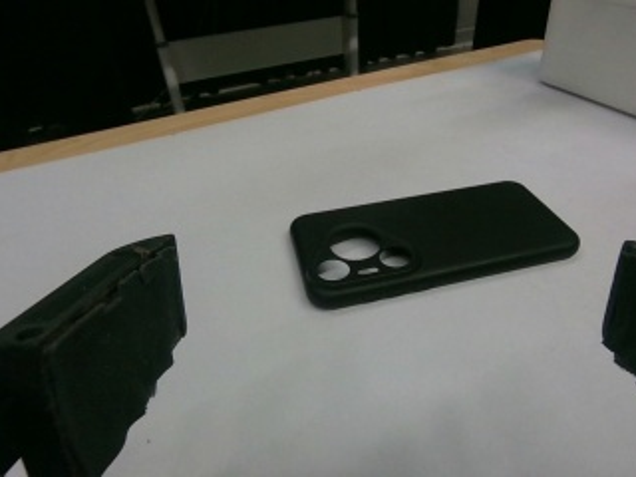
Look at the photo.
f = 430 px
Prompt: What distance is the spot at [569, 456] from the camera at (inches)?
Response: 6.2in

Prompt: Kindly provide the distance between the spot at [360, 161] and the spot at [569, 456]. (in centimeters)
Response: 24.5cm

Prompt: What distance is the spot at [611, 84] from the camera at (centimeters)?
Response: 38.6cm

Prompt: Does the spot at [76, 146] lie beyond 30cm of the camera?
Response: yes

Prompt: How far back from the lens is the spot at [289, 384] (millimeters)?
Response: 193mm

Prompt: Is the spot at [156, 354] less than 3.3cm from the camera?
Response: no

